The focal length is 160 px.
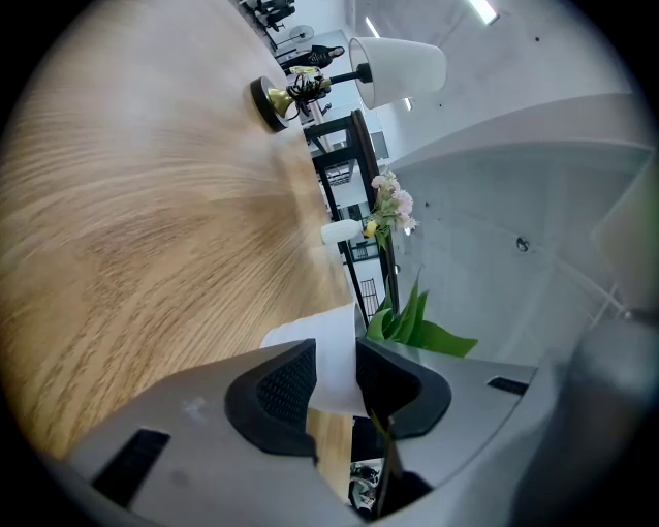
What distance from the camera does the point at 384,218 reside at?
17.09 inches

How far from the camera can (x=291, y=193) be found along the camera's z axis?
0.297m

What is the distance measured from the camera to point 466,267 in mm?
2946

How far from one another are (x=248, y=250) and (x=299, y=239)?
14.6 centimetres

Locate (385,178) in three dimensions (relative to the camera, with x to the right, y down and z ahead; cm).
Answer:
(15.2, -23.1, 37.7)

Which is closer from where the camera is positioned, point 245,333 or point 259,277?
point 245,333

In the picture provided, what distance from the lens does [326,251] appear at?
1.589ft

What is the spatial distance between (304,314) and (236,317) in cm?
13.6

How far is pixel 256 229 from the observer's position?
168 millimetres

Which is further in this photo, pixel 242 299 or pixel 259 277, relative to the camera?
pixel 259 277

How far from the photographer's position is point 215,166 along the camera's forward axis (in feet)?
0.379

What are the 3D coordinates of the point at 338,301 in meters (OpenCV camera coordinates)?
(0.028, 0.122, 0.494)

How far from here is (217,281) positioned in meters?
0.105

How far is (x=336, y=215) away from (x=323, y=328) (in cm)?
69.2

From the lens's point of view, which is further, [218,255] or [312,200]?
[312,200]

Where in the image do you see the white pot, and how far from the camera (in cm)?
(333, 354), 10.0 cm

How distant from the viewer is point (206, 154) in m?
0.104

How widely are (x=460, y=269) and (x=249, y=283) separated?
449.5 cm
